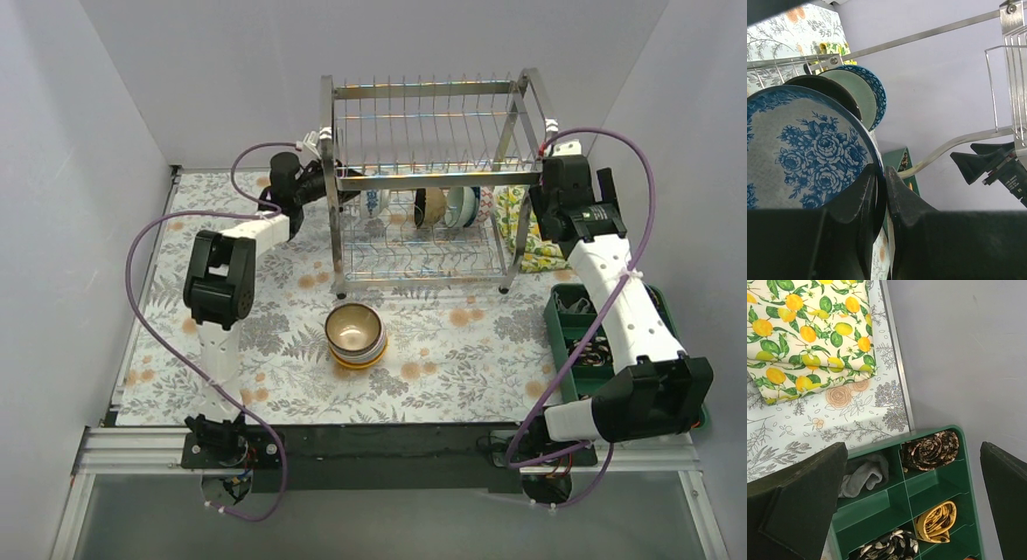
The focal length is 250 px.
fingertip distance (the green compartment tray at (902, 437)):
22 cm
the lemon-print cloth at (799, 323) L/R:
Left
axial distance tip to the lemon-print cloth at (799, 323):
22 cm
